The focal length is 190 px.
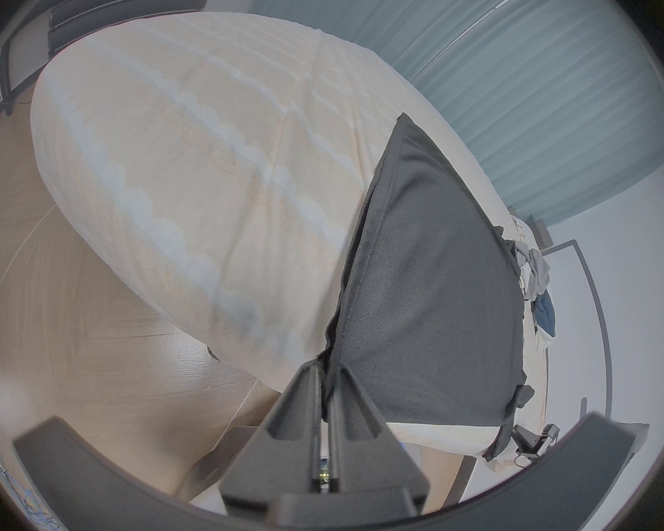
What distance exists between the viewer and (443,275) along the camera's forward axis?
0.644ft

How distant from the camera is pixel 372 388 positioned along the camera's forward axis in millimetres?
123

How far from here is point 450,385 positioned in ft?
0.534

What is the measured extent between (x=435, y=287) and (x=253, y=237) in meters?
0.172

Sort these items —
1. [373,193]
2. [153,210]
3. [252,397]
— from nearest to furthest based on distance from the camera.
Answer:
[153,210]
[373,193]
[252,397]

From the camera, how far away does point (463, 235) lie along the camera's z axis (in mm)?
255

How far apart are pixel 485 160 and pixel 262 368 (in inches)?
73.67

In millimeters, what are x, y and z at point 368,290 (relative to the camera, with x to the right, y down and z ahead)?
(26, 18, 137)

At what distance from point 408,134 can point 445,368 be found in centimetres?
33.1

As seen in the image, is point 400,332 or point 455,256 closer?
point 400,332

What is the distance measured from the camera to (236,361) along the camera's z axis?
4.38 inches

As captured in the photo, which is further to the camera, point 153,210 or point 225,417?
point 225,417

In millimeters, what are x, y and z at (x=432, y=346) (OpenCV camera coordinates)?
(93, 75, 161)

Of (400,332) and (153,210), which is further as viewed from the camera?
(400,332)

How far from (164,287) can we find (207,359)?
0.420m

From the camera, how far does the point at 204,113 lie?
0.102 m

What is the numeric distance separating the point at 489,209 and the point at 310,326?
75.3cm

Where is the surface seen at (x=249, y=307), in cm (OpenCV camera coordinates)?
(-4.3, 2.2, 9.5)

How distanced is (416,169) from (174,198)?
26.2cm

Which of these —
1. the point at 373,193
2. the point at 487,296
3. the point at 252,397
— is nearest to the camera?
the point at 373,193

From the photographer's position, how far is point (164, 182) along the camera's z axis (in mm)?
81

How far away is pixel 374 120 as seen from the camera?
245 millimetres

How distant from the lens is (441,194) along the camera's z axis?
0.252 metres
